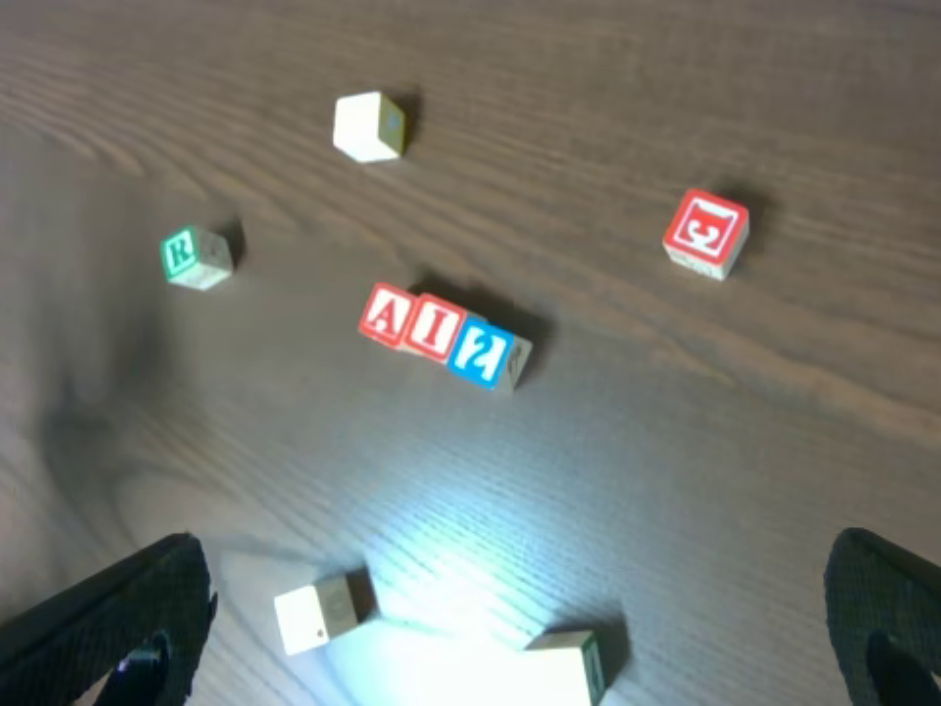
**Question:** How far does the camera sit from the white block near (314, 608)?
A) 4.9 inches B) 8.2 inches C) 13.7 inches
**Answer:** C) 13.7 inches

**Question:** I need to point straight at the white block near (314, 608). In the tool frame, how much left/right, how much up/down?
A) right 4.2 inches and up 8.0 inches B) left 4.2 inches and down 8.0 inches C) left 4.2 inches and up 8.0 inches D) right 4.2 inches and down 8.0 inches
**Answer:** B) left 4.2 inches and down 8.0 inches

